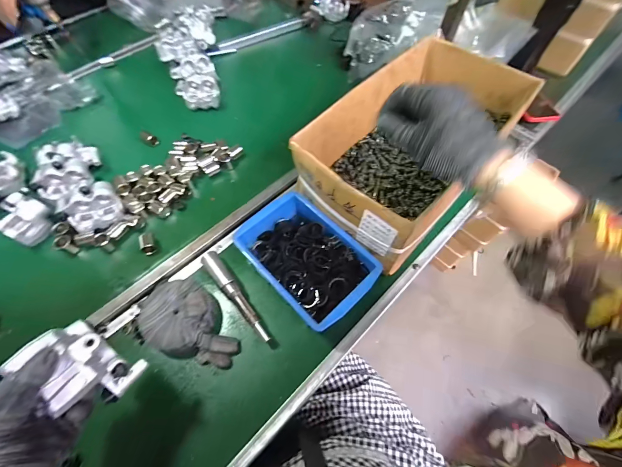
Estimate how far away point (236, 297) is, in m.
0.428
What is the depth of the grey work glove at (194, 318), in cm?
41.3
